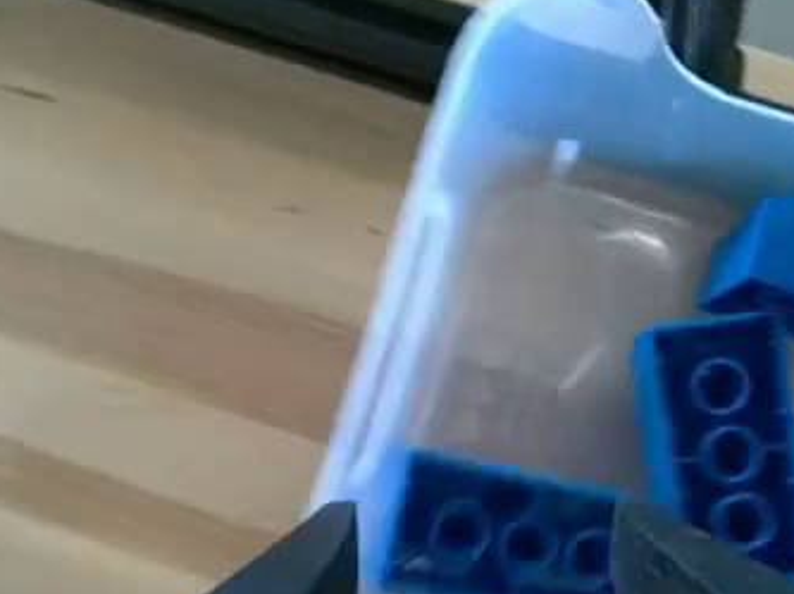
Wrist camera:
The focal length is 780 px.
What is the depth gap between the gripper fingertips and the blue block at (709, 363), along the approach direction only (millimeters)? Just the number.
76

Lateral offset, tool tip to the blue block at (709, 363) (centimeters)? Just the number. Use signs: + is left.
-5.7

